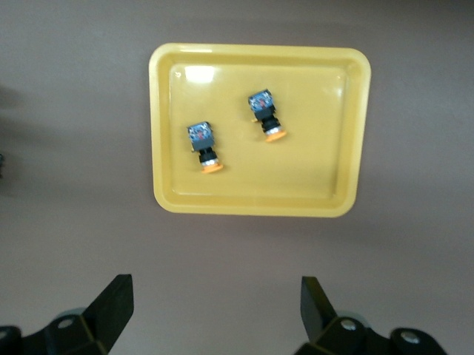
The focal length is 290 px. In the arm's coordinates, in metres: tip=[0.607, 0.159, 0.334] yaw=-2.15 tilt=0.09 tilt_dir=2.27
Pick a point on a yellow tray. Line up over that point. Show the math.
Yellow tray: pixel (301, 174)
Going straight down, the gripper lands at: (235, 174)
Gap right in the image ≈ 0.113 m
Gap up in the image ≈ -0.001 m
Image right, in the arm's axes = (cos(yaw), sin(yaw)) = (cos(-2.15), sin(-2.15)) = (-0.547, -0.837)
Image up, in the arm's axes = (-sin(yaw), cos(yaw)) = (0.837, -0.547)
Move = gap right * image right + gap up * image up = 0.113 * (-0.547, -0.837) + (-0.001) * (0.837, -0.547) = (-0.063, -0.094) m
Target = tip + move = (0.607, 0.159) + (-0.063, -0.094) = (0.544, 0.065) m
Length of the move = sqrt((-0.063)^2 + (-0.094)^2) = 0.113 m
Lined up to begin with (within 0.02 m)? 0.113 >= 0.02, so no
